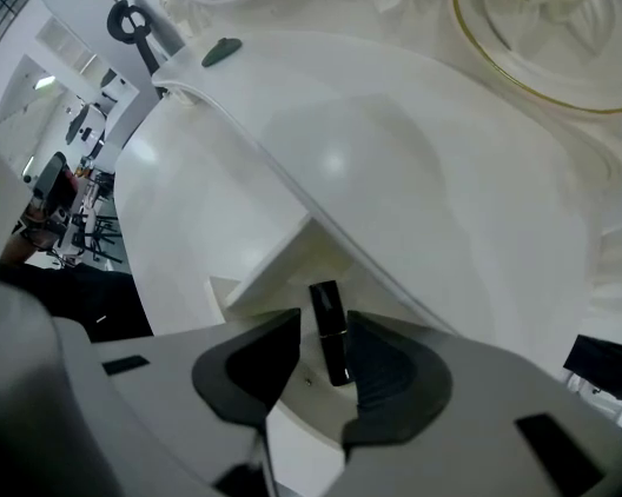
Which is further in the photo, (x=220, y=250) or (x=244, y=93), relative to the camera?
(x=220, y=250)

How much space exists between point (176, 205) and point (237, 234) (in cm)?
14.4

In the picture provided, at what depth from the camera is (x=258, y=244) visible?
0.194 m

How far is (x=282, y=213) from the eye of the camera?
18.9 cm

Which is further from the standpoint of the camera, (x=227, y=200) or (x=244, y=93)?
(x=227, y=200)

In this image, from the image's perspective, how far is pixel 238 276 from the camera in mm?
198

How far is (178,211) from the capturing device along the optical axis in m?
0.241

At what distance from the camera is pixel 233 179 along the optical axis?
0.213 meters

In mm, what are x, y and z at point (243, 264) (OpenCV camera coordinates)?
(-77, 19, 198)

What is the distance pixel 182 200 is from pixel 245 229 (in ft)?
0.463

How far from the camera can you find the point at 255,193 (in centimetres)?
20.1

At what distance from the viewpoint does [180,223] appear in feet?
0.775

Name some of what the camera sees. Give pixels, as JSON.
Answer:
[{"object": "open drawer", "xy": [259, 273]}, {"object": "black lipstick", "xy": [329, 325]}]

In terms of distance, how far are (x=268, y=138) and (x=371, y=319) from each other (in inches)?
4.84

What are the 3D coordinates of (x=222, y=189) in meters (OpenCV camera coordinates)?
(-0.120, -0.077, 0.217)

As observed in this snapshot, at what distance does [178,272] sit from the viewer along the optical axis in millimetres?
229

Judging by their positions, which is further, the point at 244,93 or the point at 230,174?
the point at 230,174

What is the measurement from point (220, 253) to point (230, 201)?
0.214 ft
